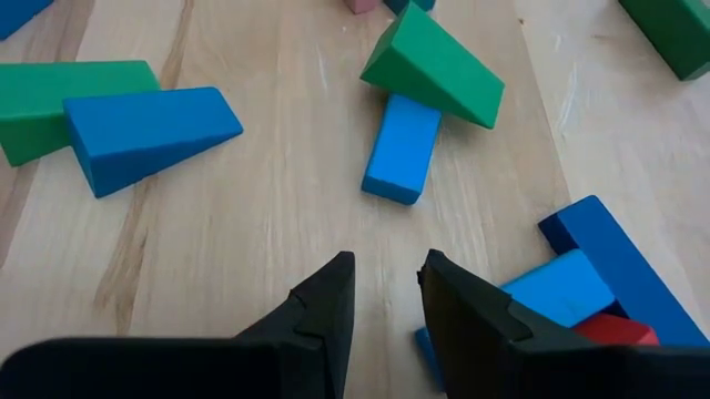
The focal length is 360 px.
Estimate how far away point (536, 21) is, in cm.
21.8
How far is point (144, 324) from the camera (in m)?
0.128
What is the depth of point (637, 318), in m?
0.137
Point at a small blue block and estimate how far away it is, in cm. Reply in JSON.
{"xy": [582, 227], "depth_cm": 14.9}
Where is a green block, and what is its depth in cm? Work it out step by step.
Pixel: (423, 65)
Endpoints: (426, 105), (452, 38)
Apparent size = √((452 - 426)² + (105 - 38)²) = 72 px
True size ≈ 3.2 cm
Distance = focal length × true size / apparent size = 360 × 3.2 / 72 = 16.0 cm
